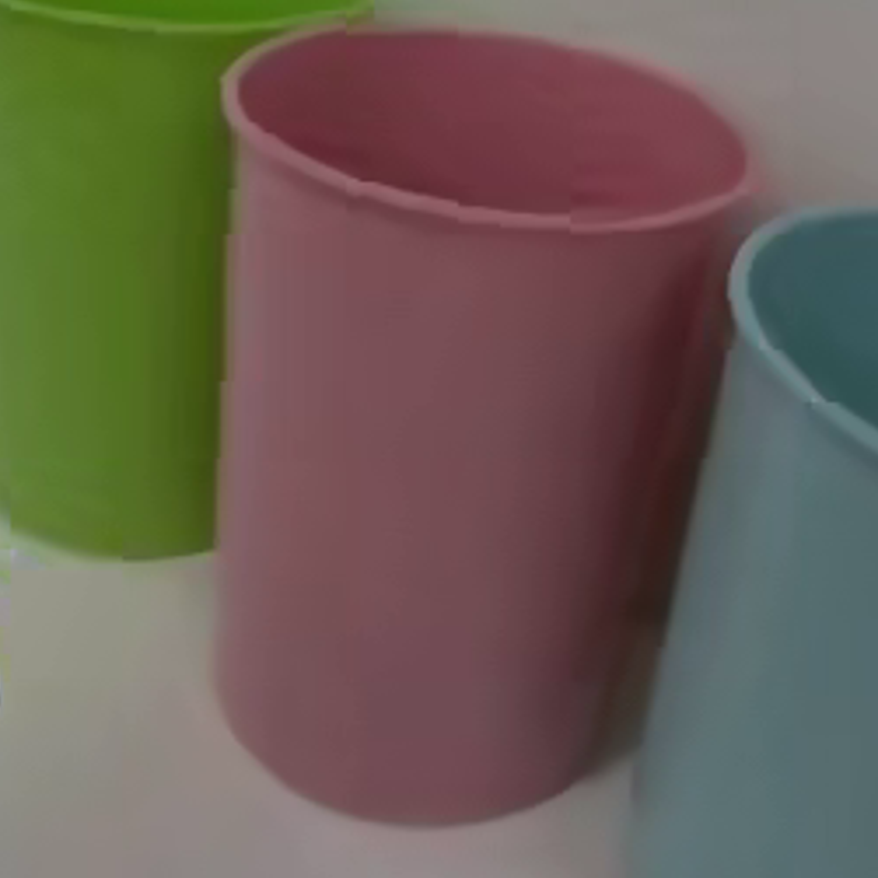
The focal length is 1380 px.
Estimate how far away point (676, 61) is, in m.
0.488
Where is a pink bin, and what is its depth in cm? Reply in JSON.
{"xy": [470, 362], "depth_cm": 36.8}
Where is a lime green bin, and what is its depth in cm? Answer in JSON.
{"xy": [85, 113], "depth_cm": 45.7}
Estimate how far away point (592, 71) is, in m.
0.486
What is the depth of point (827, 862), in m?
0.316
